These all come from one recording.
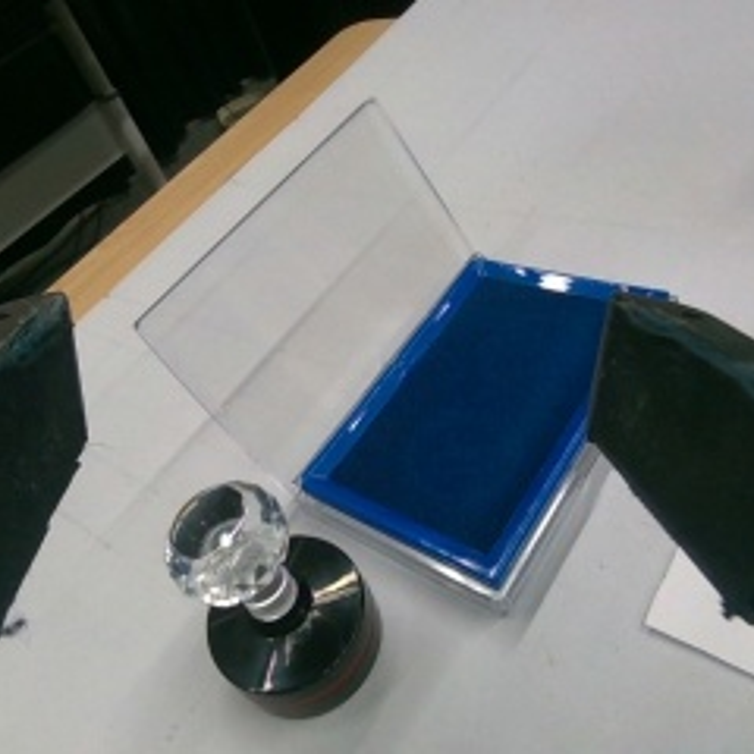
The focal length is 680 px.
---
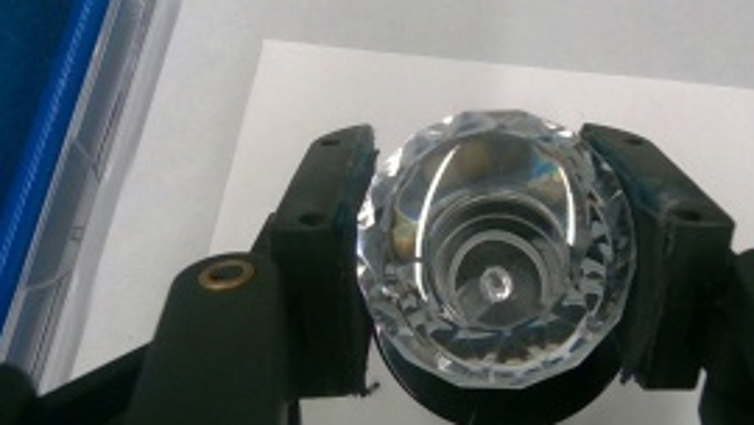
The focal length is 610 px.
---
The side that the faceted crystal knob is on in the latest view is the right.
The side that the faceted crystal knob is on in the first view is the left.
